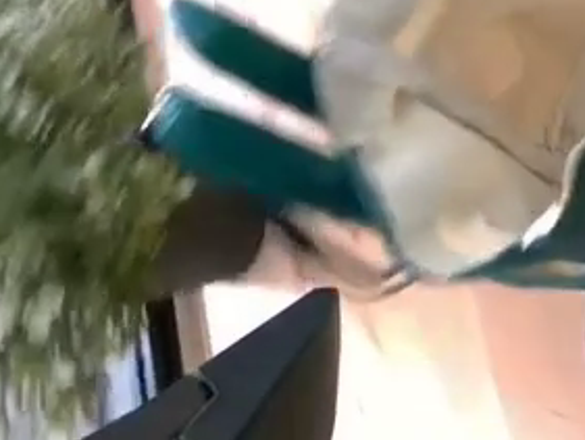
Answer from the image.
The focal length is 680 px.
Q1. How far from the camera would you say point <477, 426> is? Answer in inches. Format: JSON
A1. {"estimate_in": 10.8}

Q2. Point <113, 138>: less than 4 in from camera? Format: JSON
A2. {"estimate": false}

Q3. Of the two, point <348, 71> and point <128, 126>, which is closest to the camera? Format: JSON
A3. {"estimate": "point <348, 71>"}

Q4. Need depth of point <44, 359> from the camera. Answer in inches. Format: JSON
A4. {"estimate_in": 9.0}

